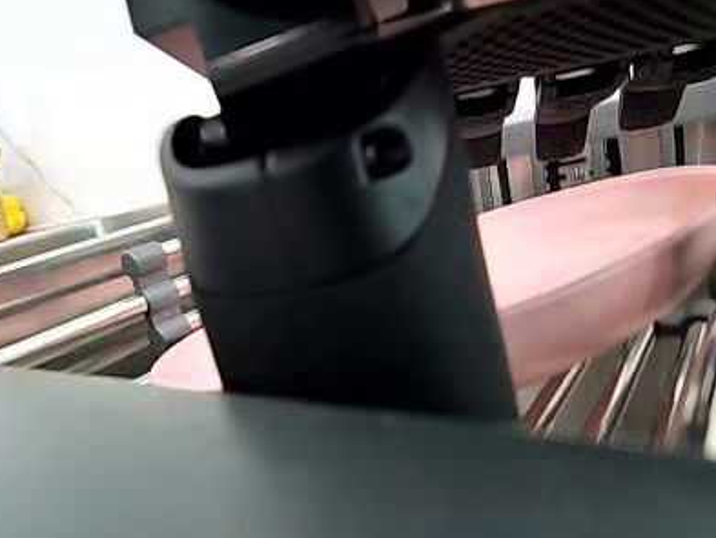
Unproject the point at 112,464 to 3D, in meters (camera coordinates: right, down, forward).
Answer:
(-0.028, 0.022, 0.060)

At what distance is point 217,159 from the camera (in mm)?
57

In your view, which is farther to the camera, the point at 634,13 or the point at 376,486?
the point at 634,13

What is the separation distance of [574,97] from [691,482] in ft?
0.482

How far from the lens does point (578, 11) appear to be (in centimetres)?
7.6

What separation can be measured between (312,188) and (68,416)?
0.049 meters

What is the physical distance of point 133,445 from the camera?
2.46 inches

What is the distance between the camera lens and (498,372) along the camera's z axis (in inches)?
2.57

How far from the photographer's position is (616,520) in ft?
0.120

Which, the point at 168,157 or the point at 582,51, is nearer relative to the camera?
the point at 168,157

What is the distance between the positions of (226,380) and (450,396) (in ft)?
0.087

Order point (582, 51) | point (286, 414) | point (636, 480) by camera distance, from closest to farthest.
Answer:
point (636, 480) < point (286, 414) < point (582, 51)

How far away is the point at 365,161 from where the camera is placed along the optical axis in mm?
53

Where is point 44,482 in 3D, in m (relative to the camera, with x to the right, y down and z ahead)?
(-0.035, 0.024, 0.058)

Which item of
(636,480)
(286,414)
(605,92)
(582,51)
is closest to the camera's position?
(636,480)

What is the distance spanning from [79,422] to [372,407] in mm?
40

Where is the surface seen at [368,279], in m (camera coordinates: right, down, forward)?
(0.001, 0.001, 0.057)

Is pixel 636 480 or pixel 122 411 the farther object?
pixel 122 411

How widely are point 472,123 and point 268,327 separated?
0.095 metres

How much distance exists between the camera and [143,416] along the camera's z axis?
0.067m

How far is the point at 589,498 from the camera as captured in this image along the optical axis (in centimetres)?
3.9

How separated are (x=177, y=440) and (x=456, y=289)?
0.036 meters

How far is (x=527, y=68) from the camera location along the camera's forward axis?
0.092m
